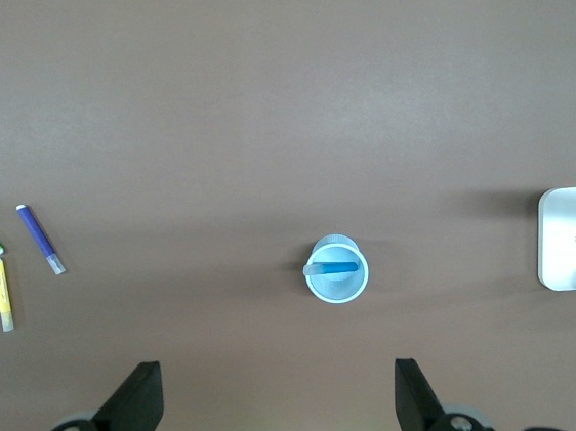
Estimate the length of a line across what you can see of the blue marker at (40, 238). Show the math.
Real size ~ 13.4 cm
Edge pixels: (20, 204), (61, 273)
Size in the image = sqrt((61 - 20)**2 + (273 - 204)**2) = 80 px
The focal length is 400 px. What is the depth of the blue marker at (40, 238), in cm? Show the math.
Distance = focal length * real size / size in the image = 400 * 13.4 / 80 = 67.0 cm
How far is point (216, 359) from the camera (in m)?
0.706
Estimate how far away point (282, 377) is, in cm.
70.6
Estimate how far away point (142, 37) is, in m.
0.625
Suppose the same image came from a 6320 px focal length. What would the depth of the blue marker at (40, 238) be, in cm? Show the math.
Distance = focal length * real size / size in the image = 6320 * 13.4 / 80 = 1058.6 cm
